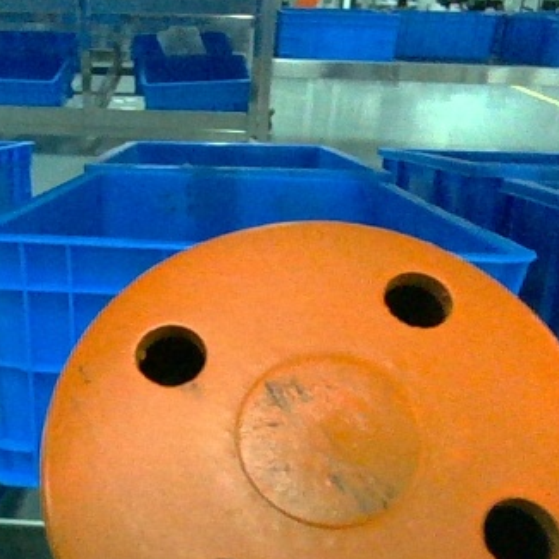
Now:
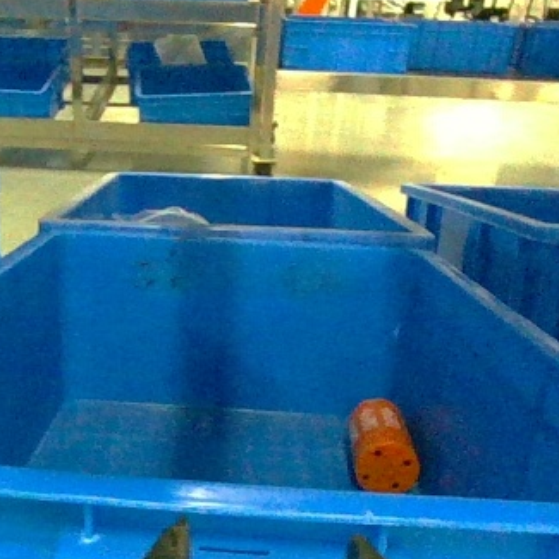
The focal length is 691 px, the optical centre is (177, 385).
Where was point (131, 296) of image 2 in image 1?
[157, 221]
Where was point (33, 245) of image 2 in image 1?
[84, 178]
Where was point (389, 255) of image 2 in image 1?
[355, 184]
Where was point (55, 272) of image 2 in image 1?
[99, 201]
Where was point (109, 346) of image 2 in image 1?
hidden
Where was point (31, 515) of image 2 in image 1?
[132, 261]
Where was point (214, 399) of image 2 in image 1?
hidden
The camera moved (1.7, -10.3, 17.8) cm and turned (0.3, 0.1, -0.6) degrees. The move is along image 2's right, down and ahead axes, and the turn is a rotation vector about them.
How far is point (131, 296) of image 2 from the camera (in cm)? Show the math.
Same point in image 1: (157, 221)
Lens distortion: small
With the camera's turn undone = (157, 221) rotated by (-0.3, -0.1, 0.6) degrees = (158, 225)
Shift in y = 225 - 296 = -71 px
Pixels from centre = 225 - 385 = -160 px
Depth = (focal length × move down - pixels from centre × move ahead) / shift = (691 × (-10.3) - (-160) × 17.8) / (-71) = (-7117.3 - (-2848)) / (-71) = -4269.3 / (-71) = 60.1 cm
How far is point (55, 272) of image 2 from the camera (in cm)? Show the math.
Same point in image 1: (99, 201)
Lens distortion: small
With the camera's turn undone = (99, 201) rotated by (-0.3, -0.1, 0.6) degrees = (100, 204)
Shift in y = 204 - 272 = -68 px
Pixels from centre = 204 - 385 = -181 px
Depth = (focal length × move down - pixels from centre × move ahead) / shift = (691 × (-10.3) - (-181) × 17.8) / (-68) = (-7117.3 - (-3221.8)) / (-68) = -3895.5 / (-68) = 57.3 cm
